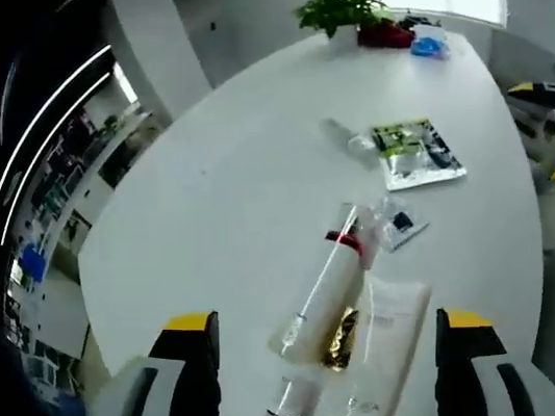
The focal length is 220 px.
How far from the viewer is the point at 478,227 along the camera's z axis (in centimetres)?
17.4

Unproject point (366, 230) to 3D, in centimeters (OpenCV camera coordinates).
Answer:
(10.0, 2.5, 23.4)

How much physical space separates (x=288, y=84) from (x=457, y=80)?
1.648ft

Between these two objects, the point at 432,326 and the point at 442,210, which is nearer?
the point at 432,326

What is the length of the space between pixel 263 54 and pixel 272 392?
2891 mm

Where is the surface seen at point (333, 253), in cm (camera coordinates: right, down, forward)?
(5.4, 4.4, 20.5)

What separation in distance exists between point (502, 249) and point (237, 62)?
3.095m

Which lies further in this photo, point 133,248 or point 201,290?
point 133,248

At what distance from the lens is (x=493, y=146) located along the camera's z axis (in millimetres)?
221

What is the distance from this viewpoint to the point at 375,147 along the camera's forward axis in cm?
28.5

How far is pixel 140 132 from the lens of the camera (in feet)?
7.607

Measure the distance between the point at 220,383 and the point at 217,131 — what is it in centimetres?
56.4

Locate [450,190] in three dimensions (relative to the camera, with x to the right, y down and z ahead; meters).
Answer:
(0.217, -0.025, 0.217)

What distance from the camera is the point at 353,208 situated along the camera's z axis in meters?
0.255

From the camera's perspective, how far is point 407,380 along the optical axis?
0.414ft

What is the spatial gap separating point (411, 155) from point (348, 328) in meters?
0.246

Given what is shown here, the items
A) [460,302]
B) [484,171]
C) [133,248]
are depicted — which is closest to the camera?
[460,302]

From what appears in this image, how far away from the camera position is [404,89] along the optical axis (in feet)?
1.302

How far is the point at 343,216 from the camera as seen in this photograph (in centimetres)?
25.3

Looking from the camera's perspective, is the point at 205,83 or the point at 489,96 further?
the point at 205,83

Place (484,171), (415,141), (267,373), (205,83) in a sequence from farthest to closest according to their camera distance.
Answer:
(205,83) > (415,141) > (484,171) > (267,373)

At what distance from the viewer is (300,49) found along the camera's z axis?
1.003 metres

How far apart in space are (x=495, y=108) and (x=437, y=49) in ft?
1.263
